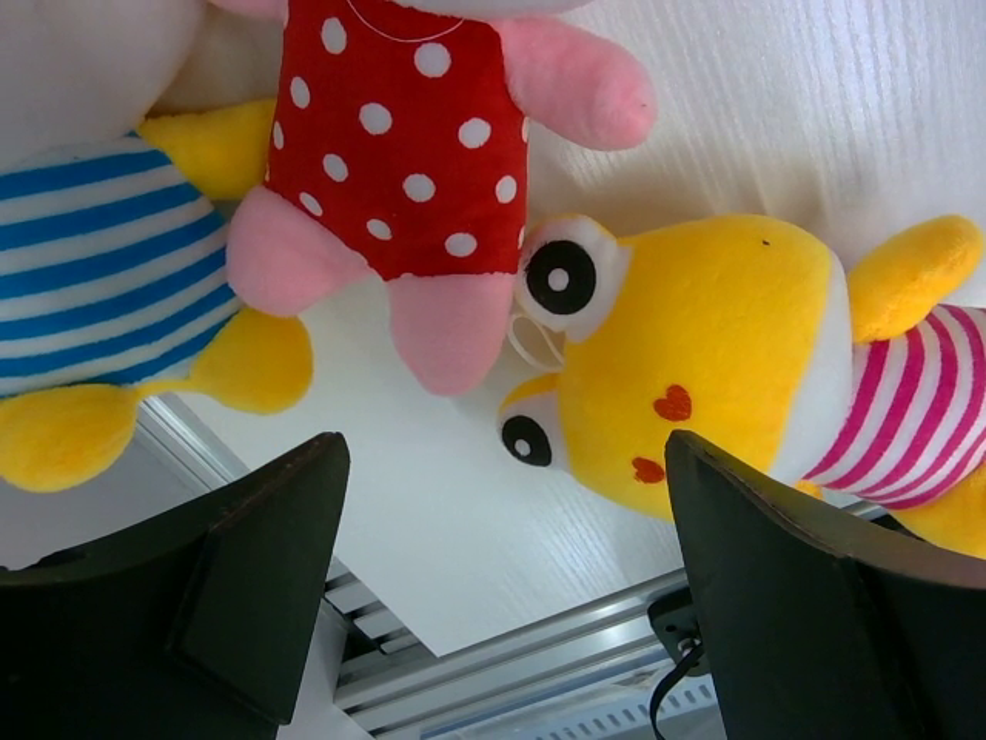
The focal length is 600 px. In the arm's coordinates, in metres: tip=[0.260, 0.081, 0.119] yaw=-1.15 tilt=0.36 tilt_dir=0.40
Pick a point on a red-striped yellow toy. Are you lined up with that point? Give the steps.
Red-striped yellow toy: pixel (724, 370)
Spot straight below the gripper: (504, 320)
Error right in the picture ≈ 0.064 m
Error up in the picture ≈ 0.004 m
Picture right, in the arm's axes = (cos(yaw), sin(yaw)) = (cos(-1.15), sin(-1.15)) = (0.408, -0.913)
Picture up, in the arm's axes = (-sin(yaw), cos(yaw)) = (0.913, 0.408)
Move = error right · picture right + error up · picture up = 0.064 · (0.408, -0.913) + 0.004 · (0.913, 0.408) = (0.030, -0.057) m
Target = tip + move = (0.260, 0.081) + (0.030, -0.057) = (0.290, 0.024) m
Length of the move = √(0.030² + (-0.057)²) = 0.064 m
Lined up (within 0.02 m)? 0.064 ≥ 0.02, so no
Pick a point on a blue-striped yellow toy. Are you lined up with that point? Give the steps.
Blue-striped yellow toy: pixel (108, 278)
Spot straight below the gripper: (504, 320)
Error right in the picture ≈ -0.109 m
Error up in the picture ≈ 0.032 m
Picture right, in the arm's axes = (cos(yaw), sin(yaw)) = (cos(-1.15), sin(-1.15)) = (0.408, -0.913)
Picture up, in the arm's axes = (-sin(yaw), cos(yaw)) = (0.913, 0.408)
Move = error right · picture right + error up · picture up = -0.109 · (0.408, -0.913) + 0.032 · (0.913, 0.408) = (-0.015, 0.113) m
Target = tip + move = (0.260, 0.081) + (-0.015, 0.113) = (0.245, 0.194) m
Length of the move = √((-0.015)² + 0.113²) = 0.114 m
Lined up (within 0.02 m)? 0.114 ≥ 0.02, so no
